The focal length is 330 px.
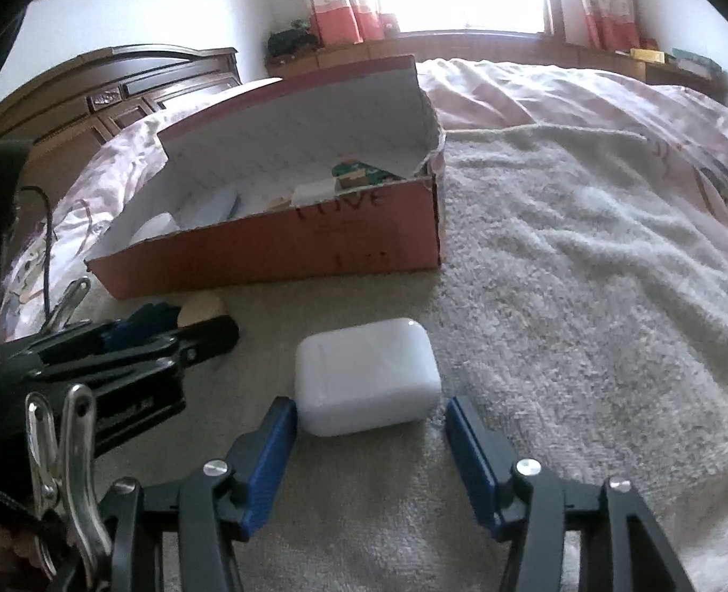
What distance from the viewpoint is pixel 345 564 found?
88mm

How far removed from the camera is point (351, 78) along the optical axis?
22.9 cm

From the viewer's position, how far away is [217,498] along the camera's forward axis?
6.2 centimetres

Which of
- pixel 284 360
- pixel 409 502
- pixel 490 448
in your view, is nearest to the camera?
pixel 490 448

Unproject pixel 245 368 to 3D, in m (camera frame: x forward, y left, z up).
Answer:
(0.153, 0.059, -0.035)

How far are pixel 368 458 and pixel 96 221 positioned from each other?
0.631 metres

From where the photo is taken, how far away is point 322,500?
0.106 meters

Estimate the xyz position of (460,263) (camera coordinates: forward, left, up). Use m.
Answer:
(0.169, -0.051, 0.018)

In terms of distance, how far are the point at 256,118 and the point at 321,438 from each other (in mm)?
278

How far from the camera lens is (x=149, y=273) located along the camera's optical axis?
0.195m

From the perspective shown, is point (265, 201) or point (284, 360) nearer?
point (284, 360)

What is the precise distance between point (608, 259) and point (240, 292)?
0.217m

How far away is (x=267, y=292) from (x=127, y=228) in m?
0.192

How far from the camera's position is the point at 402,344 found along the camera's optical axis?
0.120 metres

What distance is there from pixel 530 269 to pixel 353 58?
2417 millimetres

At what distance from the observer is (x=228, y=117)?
262 mm

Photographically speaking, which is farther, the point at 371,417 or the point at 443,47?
the point at 443,47

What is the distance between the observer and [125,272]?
19.8 centimetres

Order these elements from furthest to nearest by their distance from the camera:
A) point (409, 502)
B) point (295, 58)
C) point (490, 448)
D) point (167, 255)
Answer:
point (295, 58), point (167, 255), point (409, 502), point (490, 448)

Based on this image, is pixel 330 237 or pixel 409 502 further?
pixel 330 237

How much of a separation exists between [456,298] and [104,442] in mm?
155

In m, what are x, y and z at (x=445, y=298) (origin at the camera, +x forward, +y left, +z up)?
(0.155, -0.040, -0.001)

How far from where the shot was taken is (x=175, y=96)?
1130 mm
